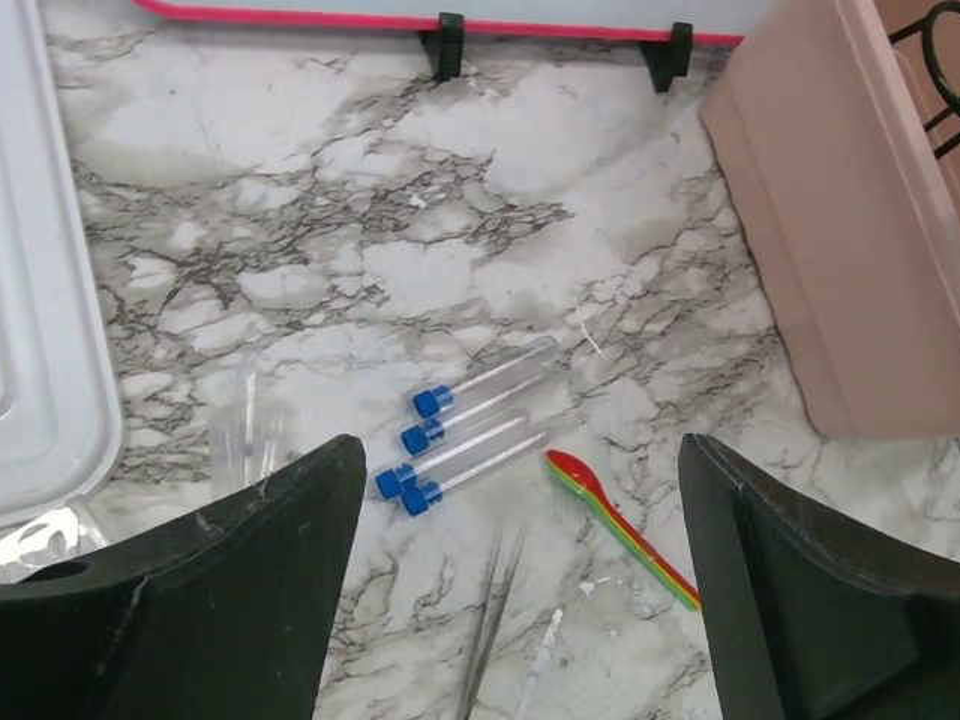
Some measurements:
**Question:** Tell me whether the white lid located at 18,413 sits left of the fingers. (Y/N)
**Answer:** Y.

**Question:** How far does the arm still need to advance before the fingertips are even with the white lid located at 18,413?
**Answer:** 6.7 cm.

